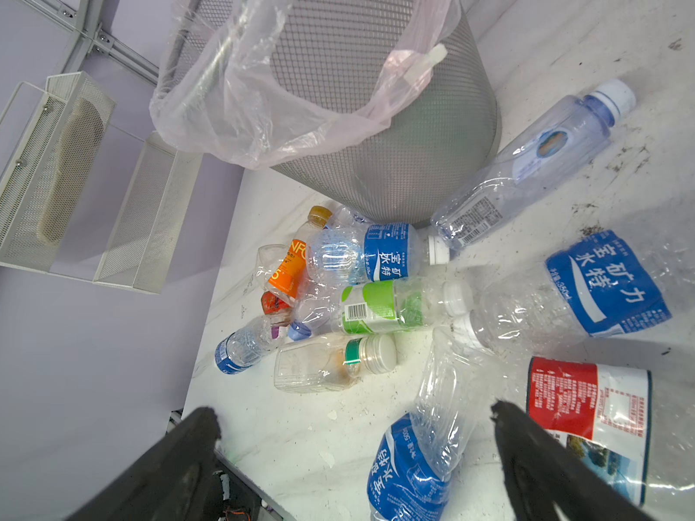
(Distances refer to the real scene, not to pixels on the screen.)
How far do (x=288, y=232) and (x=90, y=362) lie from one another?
0.48m

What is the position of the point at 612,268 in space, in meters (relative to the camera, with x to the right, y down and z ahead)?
(0.171, 0.005, 0.186)

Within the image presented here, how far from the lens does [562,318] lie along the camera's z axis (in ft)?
0.68

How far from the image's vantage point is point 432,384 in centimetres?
29.2

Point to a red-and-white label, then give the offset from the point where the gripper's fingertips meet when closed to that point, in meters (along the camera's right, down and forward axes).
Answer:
(593, 406), offset (0.161, 0.042, 0.096)

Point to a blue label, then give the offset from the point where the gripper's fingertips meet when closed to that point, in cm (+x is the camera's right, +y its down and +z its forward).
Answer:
(408, 465), offset (5.2, 11.4, 15.5)

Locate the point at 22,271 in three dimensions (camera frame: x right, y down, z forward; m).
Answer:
(-0.602, 0.019, 0.551)

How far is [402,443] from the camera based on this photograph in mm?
271

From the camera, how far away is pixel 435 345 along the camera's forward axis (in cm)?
30.9

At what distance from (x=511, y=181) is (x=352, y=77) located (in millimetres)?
174

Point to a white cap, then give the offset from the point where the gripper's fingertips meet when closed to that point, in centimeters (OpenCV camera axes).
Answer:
(617,97), offset (21.7, -17.0, 13.3)

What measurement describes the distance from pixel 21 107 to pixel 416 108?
76.6 cm

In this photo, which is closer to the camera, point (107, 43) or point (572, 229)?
point (572, 229)

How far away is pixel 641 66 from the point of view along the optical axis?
257 millimetres

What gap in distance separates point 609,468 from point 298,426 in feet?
1.16

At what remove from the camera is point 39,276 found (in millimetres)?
567

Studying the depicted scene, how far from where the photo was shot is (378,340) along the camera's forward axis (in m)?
0.33

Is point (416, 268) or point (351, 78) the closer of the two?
point (351, 78)

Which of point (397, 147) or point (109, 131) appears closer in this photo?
point (397, 147)

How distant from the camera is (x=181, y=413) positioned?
2.353 feet
